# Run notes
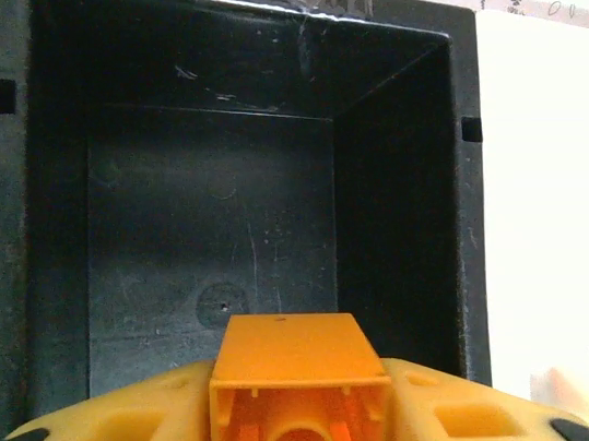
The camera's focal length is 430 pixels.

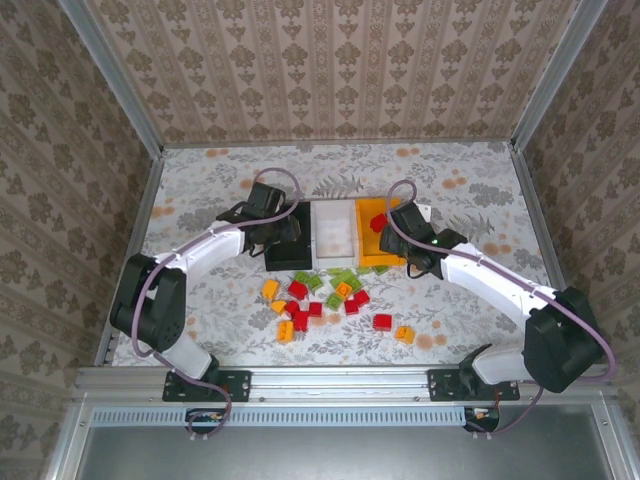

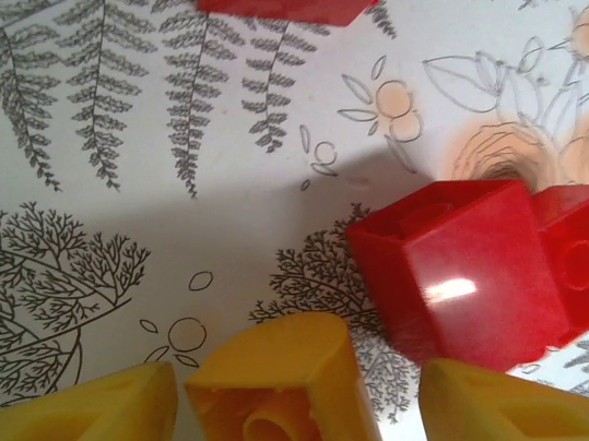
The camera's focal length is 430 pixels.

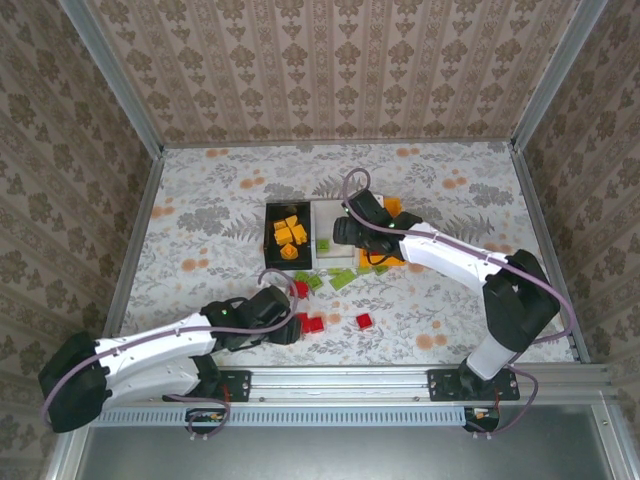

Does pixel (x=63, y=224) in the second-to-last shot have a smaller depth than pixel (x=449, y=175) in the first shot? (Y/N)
Y
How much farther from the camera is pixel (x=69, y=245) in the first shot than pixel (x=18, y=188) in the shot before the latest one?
28 millimeters
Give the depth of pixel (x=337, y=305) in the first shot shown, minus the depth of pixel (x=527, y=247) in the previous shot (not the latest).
91 millimeters
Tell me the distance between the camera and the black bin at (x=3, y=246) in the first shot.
79 millimeters
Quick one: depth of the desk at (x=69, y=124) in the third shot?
95 millimeters
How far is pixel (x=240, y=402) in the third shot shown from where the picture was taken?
84 millimeters
